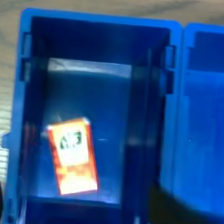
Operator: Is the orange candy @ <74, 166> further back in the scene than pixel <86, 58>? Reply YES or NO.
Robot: NO
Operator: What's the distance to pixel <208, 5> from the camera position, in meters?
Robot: 0.253 meters
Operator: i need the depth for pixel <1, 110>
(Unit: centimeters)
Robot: 20.1 centimeters
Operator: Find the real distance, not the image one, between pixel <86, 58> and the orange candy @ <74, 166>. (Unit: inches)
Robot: 4.0 inches
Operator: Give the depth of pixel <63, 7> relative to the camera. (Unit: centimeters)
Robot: 21.8 centimeters
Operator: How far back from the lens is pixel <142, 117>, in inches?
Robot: 7.2 inches
